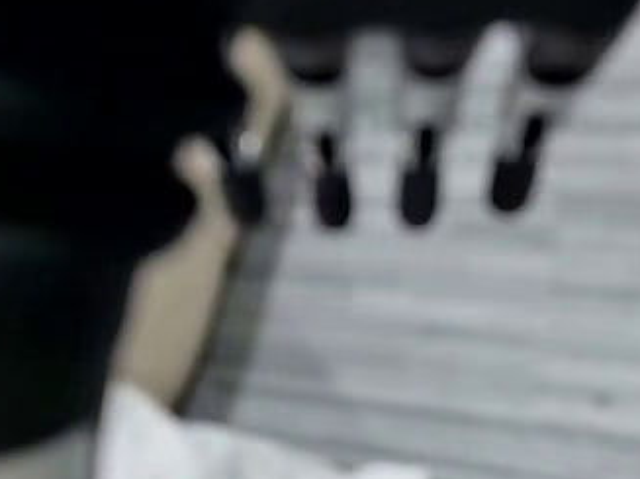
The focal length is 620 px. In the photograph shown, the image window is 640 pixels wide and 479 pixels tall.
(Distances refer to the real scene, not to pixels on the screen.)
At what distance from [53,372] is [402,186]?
0.094 metres

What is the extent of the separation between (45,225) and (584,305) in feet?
2.006

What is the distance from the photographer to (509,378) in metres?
0.584

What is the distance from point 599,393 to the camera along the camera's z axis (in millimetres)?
548

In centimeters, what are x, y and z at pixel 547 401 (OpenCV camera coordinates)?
(21.7, 15.5, 56.0)

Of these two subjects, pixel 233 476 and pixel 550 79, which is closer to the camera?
pixel 550 79

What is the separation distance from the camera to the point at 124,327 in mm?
85

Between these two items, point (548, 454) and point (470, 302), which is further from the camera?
point (470, 302)

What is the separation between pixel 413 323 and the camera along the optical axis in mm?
650

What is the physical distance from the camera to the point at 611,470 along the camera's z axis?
509 millimetres

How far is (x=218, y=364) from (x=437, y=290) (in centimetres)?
26.0

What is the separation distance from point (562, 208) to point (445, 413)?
0.880 feet

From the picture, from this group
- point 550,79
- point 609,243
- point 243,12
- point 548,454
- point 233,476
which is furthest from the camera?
point 609,243

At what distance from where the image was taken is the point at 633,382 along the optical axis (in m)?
0.544

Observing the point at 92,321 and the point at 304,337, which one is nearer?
the point at 92,321

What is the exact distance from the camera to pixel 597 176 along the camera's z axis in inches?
26.73

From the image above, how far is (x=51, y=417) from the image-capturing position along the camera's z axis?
3.12 inches

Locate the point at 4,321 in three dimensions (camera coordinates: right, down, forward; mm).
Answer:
(-34, 9, 72)

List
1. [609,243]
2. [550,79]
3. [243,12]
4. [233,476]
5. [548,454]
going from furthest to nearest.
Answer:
[609,243], [548,454], [233,476], [550,79], [243,12]

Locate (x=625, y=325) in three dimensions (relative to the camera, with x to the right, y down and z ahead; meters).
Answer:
(0.300, 0.084, 0.576)

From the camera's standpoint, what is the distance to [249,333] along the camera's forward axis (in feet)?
2.331

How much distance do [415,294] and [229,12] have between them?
61.3 cm
